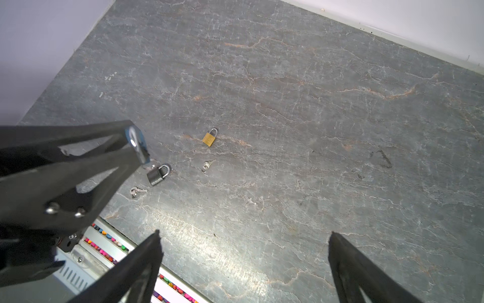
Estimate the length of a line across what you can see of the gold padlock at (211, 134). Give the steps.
Physical size ≈ 4.5 cm
Opposite edges: (205, 144), (216, 128)
Apparent size = √((216 − 205)² + (144 − 128)²) = 19 px
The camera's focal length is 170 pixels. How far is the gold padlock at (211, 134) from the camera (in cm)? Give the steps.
Distance from the camera = focal length × physical size ÷ apparent size = 170 × 4.5 ÷ 19 = 40.3 cm
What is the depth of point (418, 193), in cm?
35.6
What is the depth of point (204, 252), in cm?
35.7
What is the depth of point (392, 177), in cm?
36.7
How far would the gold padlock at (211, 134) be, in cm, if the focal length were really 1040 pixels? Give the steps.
Distance from the camera = focal length × physical size ÷ apparent size = 1040 × 4.5 ÷ 19 = 246.3 cm
